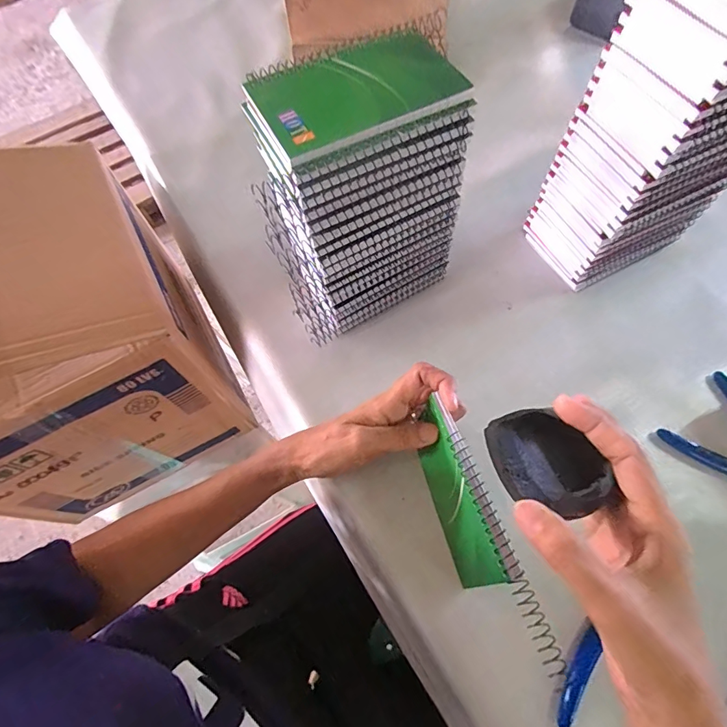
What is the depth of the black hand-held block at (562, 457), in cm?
25.6
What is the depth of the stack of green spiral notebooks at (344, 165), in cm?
36.8
